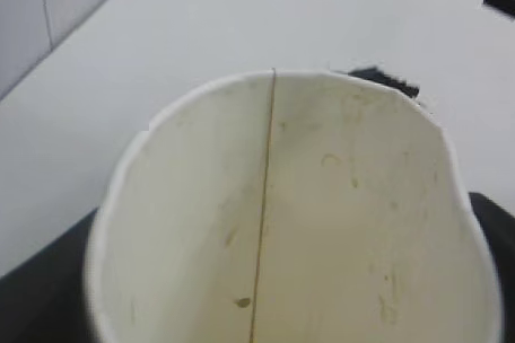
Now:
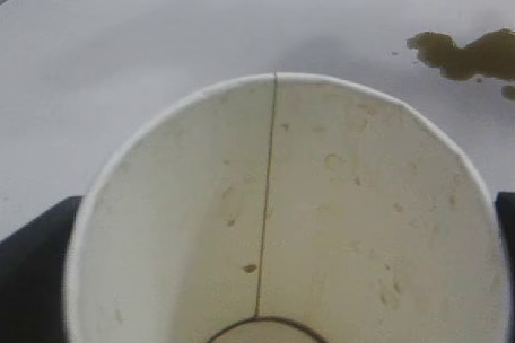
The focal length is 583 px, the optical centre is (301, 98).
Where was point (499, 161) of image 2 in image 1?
out of view
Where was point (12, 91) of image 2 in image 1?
out of view
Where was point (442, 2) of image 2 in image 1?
hidden
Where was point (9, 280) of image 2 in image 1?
on the gripper
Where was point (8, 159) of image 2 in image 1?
out of view
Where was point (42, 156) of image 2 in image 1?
out of view
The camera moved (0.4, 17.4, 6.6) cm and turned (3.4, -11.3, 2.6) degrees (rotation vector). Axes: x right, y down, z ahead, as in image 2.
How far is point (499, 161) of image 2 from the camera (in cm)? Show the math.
In image 1: out of view, so can't triangulate
Depth by eye: about 25.4 cm
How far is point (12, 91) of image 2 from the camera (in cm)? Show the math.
In image 1: out of view, so can't triangulate
Depth by eye: about 28.5 cm
